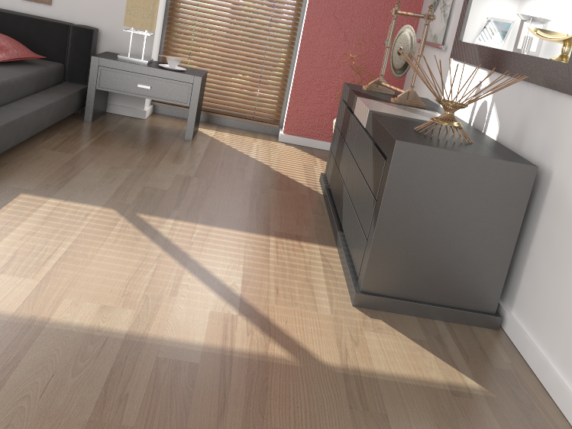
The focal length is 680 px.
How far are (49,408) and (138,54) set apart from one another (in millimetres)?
3515

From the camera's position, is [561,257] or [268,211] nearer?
[561,257]

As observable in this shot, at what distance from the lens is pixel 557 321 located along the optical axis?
211 centimetres

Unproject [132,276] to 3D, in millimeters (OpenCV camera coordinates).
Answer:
(-512, 207, 2286)

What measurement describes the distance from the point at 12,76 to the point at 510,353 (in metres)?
2.89

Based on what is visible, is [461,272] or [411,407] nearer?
[411,407]

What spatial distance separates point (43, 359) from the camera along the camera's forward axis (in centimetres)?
173

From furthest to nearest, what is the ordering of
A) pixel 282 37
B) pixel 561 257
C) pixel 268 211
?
pixel 282 37
pixel 268 211
pixel 561 257

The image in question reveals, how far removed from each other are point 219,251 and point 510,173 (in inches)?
44.2

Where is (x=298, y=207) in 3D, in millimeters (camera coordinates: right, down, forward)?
(63, -37, 3437)

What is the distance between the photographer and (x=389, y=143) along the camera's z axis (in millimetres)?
2331

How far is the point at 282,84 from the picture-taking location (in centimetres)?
504

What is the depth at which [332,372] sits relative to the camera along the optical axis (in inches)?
76.3

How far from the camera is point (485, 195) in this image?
230 centimetres

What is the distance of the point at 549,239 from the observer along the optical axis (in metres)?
2.25

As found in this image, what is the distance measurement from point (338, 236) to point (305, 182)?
1.04m

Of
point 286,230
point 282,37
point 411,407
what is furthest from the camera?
point 282,37

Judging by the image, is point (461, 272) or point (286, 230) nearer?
point (461, 272)

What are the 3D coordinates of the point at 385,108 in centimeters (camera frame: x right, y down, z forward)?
(44, -47, 300)

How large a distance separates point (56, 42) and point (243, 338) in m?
3.18

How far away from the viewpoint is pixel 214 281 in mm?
2376

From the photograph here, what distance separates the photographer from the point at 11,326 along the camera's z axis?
1.85 metres

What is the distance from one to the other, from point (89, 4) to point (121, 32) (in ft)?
0.91
